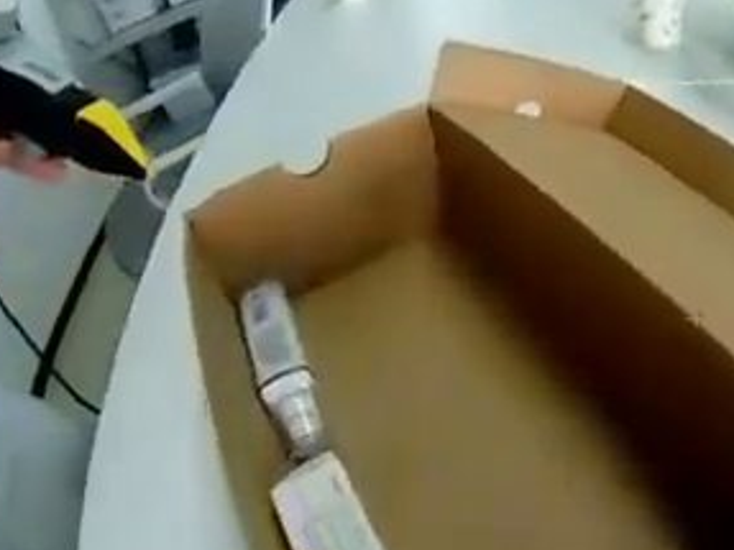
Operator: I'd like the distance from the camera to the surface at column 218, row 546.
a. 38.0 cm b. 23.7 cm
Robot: b
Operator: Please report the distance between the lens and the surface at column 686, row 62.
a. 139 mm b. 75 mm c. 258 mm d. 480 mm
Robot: d
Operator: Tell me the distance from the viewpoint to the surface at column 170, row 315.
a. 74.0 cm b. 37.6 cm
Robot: b
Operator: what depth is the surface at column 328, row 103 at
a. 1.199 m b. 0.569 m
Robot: b
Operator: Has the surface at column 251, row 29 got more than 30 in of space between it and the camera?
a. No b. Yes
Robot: b
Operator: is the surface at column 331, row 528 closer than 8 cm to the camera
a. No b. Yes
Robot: a
